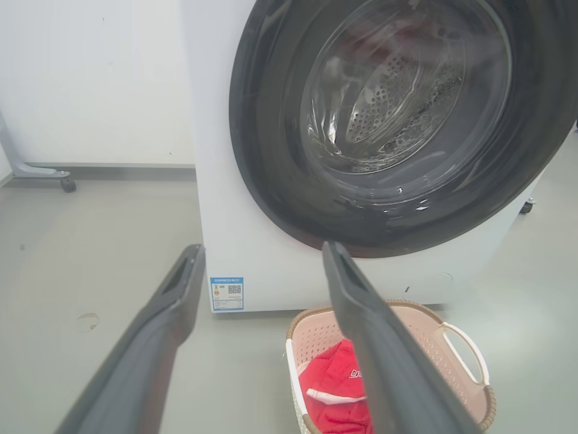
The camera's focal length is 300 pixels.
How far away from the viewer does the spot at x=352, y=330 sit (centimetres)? 7.9
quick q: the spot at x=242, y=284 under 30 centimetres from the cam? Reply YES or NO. NO
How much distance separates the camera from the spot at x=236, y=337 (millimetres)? 635
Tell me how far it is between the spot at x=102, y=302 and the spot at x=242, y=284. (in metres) 0.372
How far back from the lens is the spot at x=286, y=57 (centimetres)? 36.0
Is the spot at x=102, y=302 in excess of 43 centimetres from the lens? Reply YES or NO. YES
